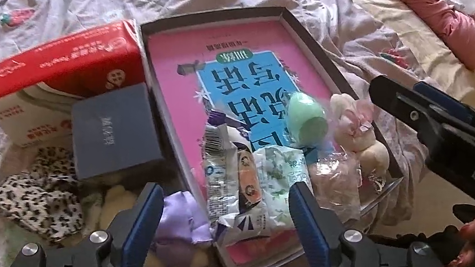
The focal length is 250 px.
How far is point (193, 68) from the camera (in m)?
0.298
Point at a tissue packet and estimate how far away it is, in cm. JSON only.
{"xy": [281, 175], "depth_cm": 21.3}
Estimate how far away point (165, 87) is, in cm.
27.7
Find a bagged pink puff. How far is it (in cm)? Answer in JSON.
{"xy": [336, 183], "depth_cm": 21.4}
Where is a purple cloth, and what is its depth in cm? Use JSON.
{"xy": [177, 223], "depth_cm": 16.8}
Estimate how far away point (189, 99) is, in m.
0.276
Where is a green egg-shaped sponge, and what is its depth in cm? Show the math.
Position in the image: (306, 114)
Edge pixels: (301, 92), (310, 147)
Apparent size = √((310 - 301)² + (147 - 92)²) = 56 px
Physical size ≈ 6.0 cm
Distance from the camera = focal length · physical size / apparent size = 250 · 6.0 / 56 = 26.8 cm
